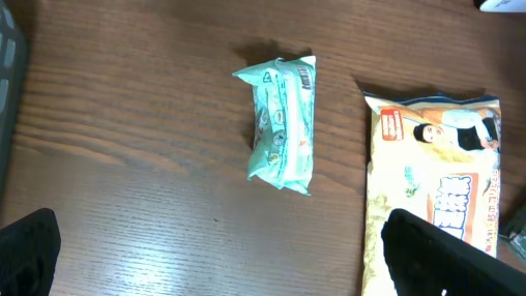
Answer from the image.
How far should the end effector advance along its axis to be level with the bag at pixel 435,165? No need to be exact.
0.17 m
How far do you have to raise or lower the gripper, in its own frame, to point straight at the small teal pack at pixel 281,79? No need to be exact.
down by 0.03 m
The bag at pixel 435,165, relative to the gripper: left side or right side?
right
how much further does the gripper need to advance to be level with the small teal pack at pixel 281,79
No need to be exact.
0.19 m
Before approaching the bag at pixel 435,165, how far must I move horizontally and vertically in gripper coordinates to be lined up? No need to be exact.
right by 0.19 m, then down by 0.10 m
